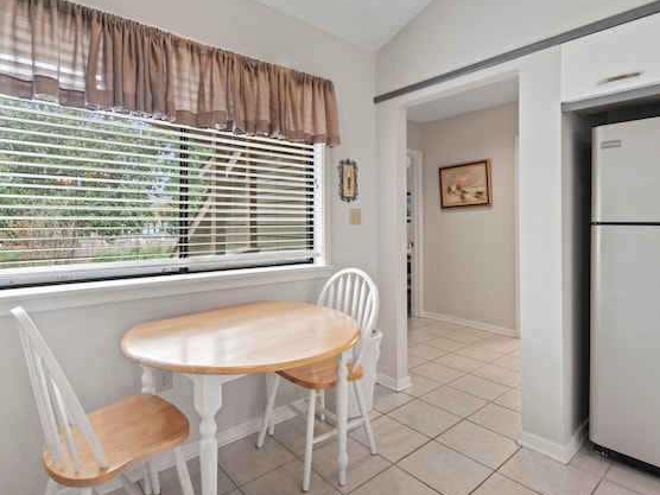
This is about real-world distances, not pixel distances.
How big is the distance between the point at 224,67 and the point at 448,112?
119 inches

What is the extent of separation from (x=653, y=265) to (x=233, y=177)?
2101 mm

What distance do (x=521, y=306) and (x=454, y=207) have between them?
2.50 metres

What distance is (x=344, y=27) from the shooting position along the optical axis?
253cm

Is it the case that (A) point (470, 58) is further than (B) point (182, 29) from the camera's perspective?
Yes

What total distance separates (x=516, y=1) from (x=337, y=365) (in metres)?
2.14

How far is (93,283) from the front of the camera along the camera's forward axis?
66.3 inches

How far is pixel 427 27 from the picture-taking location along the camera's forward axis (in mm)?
2509

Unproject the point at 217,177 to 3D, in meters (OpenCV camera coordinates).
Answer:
(-0.63, -0.39, 2.10)

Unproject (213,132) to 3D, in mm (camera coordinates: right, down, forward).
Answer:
(-648, -636, 2086)

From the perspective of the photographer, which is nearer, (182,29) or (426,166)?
(182,29)

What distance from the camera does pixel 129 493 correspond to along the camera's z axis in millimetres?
1218

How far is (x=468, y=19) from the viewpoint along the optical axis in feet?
7.58

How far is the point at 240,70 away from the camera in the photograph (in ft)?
6.60

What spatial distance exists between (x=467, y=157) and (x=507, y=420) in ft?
9.47

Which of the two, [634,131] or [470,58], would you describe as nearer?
[634,131]

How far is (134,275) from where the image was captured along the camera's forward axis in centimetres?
183

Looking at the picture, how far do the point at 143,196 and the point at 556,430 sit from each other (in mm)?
2393

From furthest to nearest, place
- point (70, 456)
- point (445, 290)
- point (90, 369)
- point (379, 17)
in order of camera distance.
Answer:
point (445, 290) > point (379, 17) > point (90, 369) > point (70, 456)

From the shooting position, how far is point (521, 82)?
2105 millimetres

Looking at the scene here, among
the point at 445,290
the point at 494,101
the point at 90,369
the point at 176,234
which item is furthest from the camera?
the point at 445,290

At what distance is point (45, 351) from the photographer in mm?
988

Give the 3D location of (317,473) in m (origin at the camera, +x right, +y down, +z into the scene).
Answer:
(-0.06, 1.10, 1.85)
